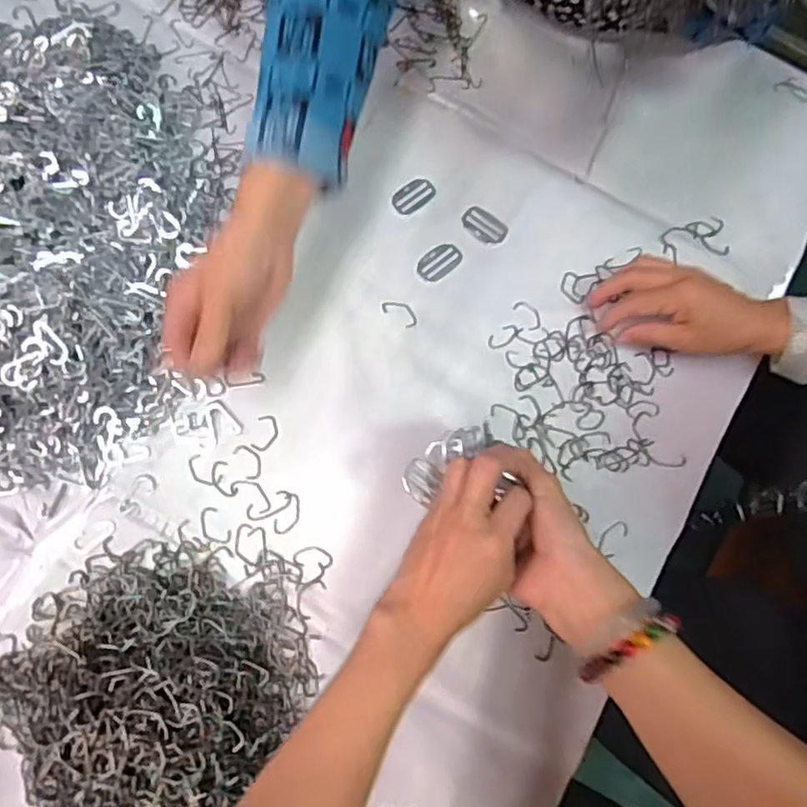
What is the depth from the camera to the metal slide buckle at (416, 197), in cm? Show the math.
Edges: (394, 209), (432, 184)
Physical size across the view ≈ 4.5 cm
Size in the image = sqrt((432 - 394)^2 + (209 - 184)^2) = 45 px
Focal length ≈ 640 px
Distance from the camera = focal length * physical size / size in the image = 640 * 4.5 / 45 = 64.0 cm
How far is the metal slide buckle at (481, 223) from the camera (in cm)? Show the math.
Edges: (464, 212), (503, 241)
Physical size across the view ≈ 4.8 cm
Size in the image = sqrt((503 - 464)^2 + (241 - 212)^2) = 49 px
Distance from the camera = focal length * physical size / size in the image = 640 * 4.8 / 49 = 62.7 cm
